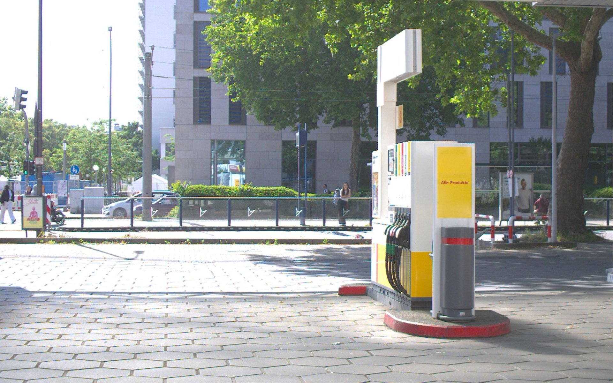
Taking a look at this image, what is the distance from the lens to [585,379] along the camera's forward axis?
8243 millimetres

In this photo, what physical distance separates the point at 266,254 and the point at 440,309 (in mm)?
13330

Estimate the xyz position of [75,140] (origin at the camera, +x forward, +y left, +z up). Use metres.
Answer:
(71.69, 15.01, 3.07)

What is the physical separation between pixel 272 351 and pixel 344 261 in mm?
13155

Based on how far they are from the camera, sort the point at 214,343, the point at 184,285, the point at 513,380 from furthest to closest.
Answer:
1. the point at 184,285
2. the point at 214,343
3. the point at 513,380

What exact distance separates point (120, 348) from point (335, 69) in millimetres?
52594

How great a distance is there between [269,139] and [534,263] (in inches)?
2221

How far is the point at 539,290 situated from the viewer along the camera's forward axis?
623 inches

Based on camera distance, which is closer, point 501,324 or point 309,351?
point 309,351

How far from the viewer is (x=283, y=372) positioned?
27.9ft

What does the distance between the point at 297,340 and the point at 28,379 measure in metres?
3.08

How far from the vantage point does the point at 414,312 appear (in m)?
11.6

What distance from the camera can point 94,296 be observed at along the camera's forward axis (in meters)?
14.6

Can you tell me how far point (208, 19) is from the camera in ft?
253

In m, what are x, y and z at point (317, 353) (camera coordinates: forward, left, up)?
(9.55, -0.12, -1.44)

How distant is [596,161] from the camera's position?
103 ft

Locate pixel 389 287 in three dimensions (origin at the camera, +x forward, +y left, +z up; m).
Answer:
(13.62, -1.07, -1.24)

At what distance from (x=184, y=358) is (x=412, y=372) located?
193cm

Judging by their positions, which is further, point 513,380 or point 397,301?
point 397,301

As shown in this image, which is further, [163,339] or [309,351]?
[163,339]

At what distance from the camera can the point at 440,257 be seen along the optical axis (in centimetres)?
1100

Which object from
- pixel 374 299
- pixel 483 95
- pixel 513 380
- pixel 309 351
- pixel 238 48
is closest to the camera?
pixel 513 380

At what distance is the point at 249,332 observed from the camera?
10.9 metres
